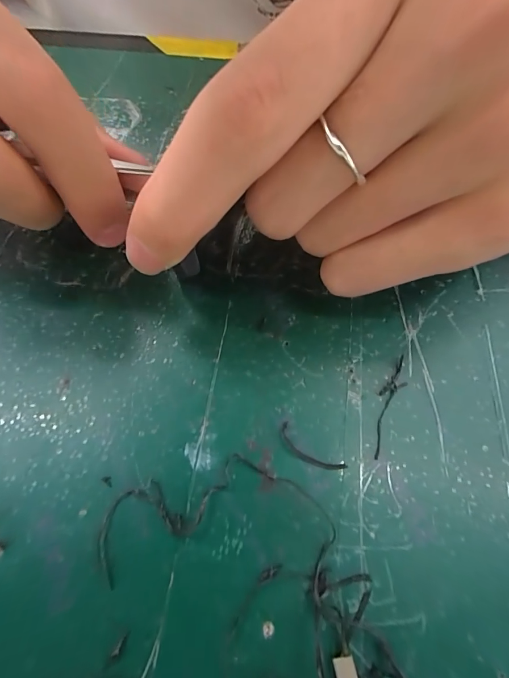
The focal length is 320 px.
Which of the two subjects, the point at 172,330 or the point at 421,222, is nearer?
the point at 421,222

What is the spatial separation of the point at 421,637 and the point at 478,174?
10.0cm

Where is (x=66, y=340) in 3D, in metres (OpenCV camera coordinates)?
(-0.061, 0.000, 0.103)

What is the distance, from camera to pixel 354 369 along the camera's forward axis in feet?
0.32

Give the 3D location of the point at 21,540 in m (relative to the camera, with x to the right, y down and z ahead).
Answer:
(-0.058, 0.050, 0.079)

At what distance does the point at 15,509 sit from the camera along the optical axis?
0.08 metres

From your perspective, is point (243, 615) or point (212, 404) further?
point (212, 404)

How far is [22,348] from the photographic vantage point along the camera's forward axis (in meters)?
0.10

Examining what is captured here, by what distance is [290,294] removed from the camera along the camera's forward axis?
0.361ft

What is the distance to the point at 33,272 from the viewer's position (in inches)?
4.49

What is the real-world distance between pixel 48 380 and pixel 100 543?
49 millimetres

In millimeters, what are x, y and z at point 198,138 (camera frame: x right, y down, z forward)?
(-11, -39, 63)

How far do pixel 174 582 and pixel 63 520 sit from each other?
3.2cm

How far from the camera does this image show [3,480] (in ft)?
0.28

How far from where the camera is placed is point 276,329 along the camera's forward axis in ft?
0.34

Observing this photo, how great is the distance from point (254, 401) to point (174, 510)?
35 mm

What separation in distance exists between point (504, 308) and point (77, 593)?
148 millimetres

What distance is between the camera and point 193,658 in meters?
0.07

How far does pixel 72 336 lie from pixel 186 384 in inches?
1.64

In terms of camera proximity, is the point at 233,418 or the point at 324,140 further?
the point at 233,418

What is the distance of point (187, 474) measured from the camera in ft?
0.28
